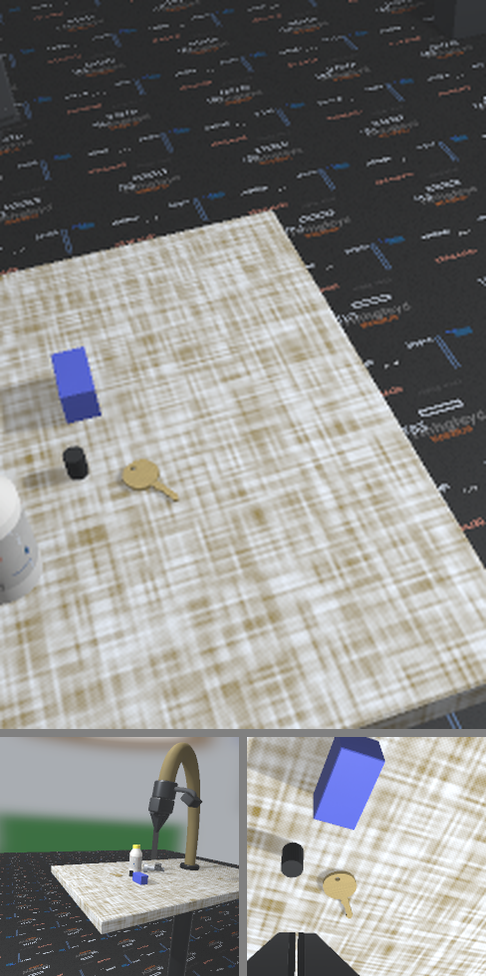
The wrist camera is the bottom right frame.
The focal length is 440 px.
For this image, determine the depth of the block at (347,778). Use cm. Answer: roughly 25.5 centimetres
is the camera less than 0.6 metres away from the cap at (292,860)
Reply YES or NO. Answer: YES
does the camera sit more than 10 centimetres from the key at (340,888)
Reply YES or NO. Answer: YES
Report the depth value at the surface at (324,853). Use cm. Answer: roughly 32.6 centimetres
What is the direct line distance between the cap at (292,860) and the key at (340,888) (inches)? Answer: roughly 2.3 inches
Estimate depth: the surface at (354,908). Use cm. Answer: roughly 36.4 centimetres
